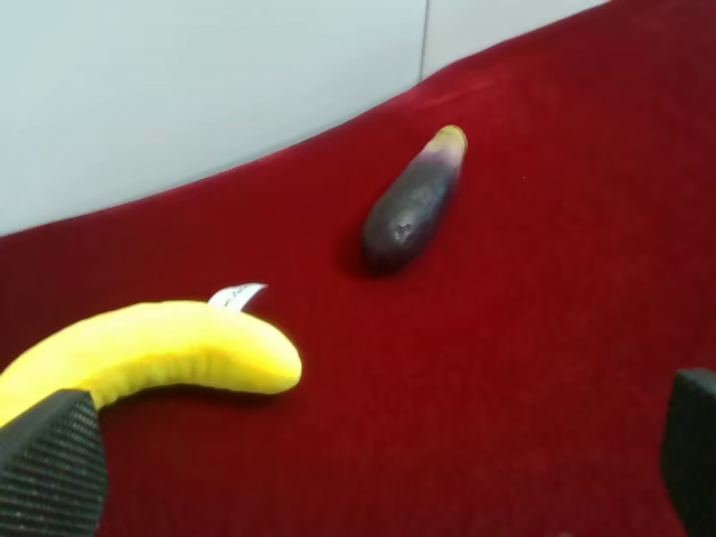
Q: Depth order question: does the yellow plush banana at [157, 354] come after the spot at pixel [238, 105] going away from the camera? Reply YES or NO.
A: NO
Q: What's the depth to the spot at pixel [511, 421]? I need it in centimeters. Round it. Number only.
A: 39
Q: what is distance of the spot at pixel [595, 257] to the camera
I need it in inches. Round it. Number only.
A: 19
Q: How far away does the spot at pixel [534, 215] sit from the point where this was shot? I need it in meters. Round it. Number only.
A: 0.50
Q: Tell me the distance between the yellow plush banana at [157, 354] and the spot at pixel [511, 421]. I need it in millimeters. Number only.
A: 199
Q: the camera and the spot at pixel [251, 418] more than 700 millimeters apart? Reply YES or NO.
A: NO
